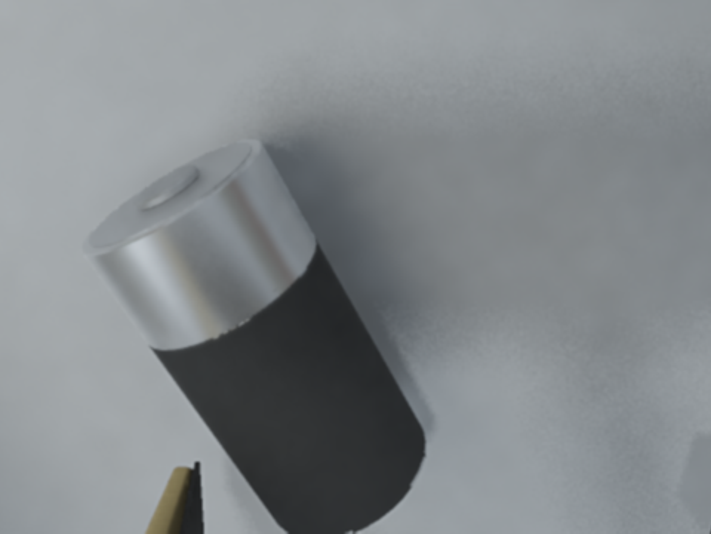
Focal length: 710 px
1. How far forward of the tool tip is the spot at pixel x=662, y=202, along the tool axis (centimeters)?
1.5
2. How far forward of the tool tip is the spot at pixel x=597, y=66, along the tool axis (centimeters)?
1.4
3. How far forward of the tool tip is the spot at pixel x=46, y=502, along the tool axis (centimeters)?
1.9
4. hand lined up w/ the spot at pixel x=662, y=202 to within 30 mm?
No
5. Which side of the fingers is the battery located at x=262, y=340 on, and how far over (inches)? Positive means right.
-1.1
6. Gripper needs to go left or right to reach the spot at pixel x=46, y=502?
left
